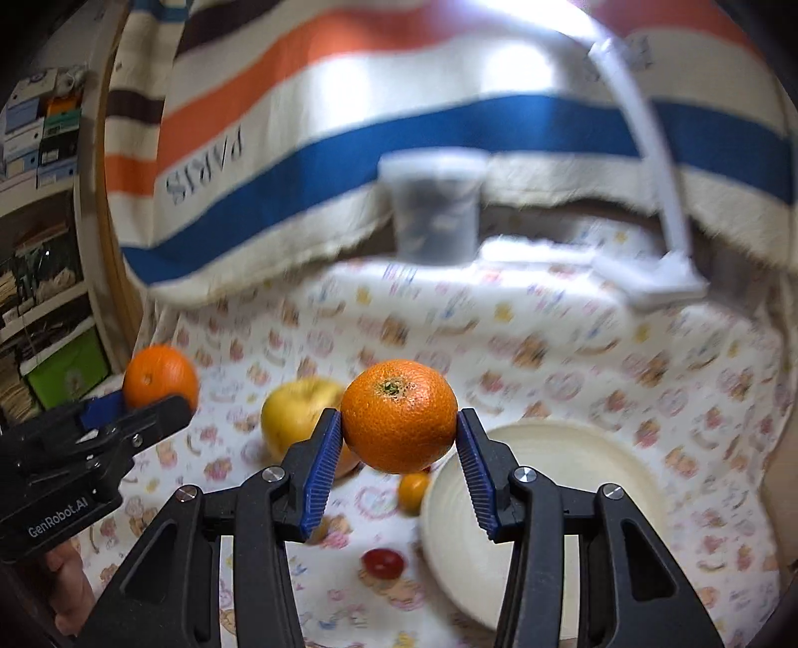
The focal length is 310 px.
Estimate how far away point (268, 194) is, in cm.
25.9
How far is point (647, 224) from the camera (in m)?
0.26
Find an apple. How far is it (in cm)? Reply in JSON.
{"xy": [292, 410], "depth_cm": 21.6}
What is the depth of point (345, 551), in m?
0.18
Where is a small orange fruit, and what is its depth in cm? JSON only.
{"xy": [400, 405], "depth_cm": 10.8}
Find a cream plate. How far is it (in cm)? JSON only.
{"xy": [467, 563], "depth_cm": 16.0}
